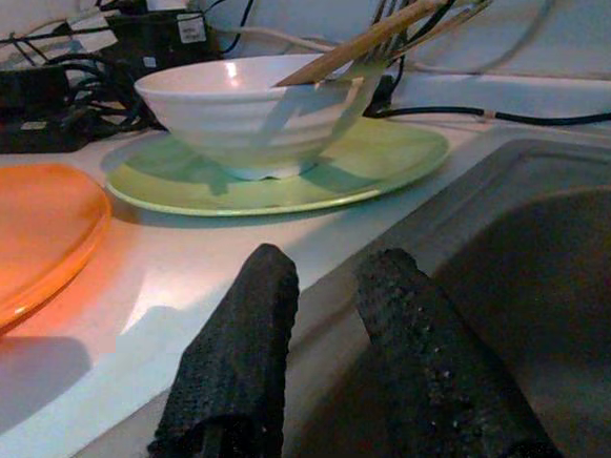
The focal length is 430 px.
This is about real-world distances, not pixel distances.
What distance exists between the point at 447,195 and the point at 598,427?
204mm

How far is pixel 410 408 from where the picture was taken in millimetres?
64

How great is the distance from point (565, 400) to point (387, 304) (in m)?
0.30

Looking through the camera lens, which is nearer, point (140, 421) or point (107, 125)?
point (140, 421)

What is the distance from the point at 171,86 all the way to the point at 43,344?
0.21 metres

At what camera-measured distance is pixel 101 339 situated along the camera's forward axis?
16.0cm

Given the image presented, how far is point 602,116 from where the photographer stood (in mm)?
340

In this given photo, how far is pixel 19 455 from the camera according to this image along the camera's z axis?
0.12 m

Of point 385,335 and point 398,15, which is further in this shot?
point 398,15

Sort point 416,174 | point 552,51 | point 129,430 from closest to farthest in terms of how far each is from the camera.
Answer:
point 129,430
point 416,174
point 552,51

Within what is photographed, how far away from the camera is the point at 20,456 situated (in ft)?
0.39

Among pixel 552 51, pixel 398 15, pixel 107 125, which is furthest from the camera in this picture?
pixel 107 125

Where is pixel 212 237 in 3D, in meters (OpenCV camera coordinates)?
(-0.050, 0.005, 0.228)

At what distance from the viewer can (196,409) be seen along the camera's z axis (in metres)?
0.06

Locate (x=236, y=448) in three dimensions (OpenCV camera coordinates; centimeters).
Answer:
(-1.0, 3.1, 5.8)

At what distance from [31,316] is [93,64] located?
44.7cm

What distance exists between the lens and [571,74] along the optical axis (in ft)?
1.16

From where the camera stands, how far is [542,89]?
363 millimetres

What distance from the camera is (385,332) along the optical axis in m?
0.08

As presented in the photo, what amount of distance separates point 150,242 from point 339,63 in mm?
134

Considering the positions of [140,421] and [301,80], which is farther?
[301,80]

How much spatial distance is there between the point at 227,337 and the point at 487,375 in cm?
4.0

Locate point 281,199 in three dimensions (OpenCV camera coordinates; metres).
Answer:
(-0.015, -0.018, 0.257)
